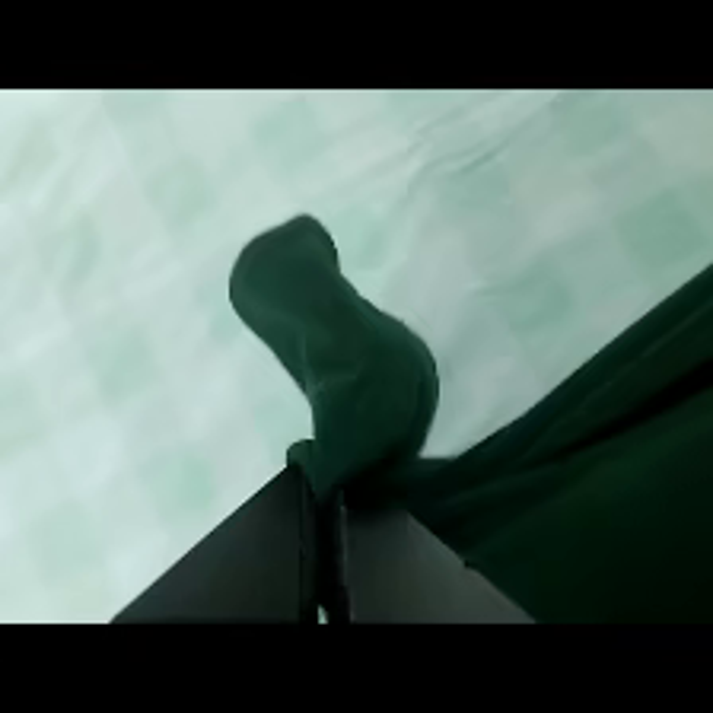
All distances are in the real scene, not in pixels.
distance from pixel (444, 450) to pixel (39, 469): 9.6 inches
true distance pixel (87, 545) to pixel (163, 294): 6.2 inches
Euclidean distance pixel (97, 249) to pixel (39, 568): 7.8 inches
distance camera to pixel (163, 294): 18.3 inches
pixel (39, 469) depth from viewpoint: 18.2 inches
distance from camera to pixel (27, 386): 18.5 inches
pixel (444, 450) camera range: 17.0 inches
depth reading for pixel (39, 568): 18.2 inches
